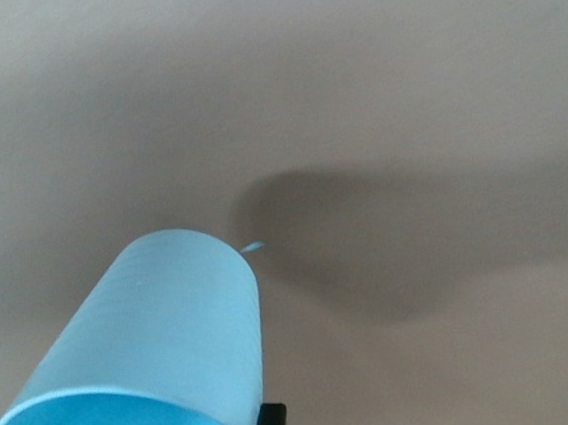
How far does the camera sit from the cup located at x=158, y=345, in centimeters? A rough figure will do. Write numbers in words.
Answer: Fourteen centimetres
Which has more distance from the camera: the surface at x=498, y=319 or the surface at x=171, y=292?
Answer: The surface at x=498, y=319
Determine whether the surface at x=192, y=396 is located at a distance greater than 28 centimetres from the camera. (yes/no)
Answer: No
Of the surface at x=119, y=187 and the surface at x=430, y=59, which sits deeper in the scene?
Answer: The surface at x=119, y=187
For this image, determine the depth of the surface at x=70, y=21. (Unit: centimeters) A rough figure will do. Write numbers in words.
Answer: Twenty-three centimetres
